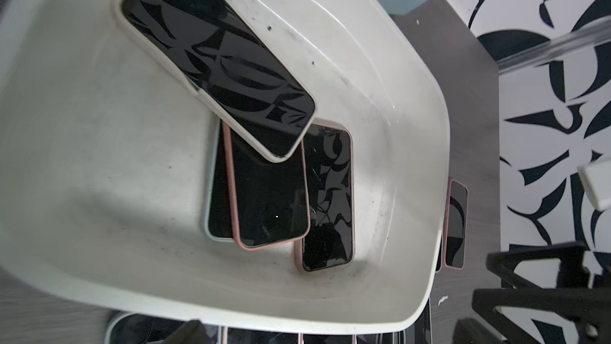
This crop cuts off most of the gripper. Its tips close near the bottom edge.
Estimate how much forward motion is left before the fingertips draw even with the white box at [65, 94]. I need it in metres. 0.12 m
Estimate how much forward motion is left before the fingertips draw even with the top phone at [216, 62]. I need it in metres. 0.16 m
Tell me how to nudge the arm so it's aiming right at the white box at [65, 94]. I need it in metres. 0.17 m to the left; 0.06 m up
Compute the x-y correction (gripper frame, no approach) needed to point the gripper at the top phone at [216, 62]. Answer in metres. 0.08 m to the left; 0.08 m up
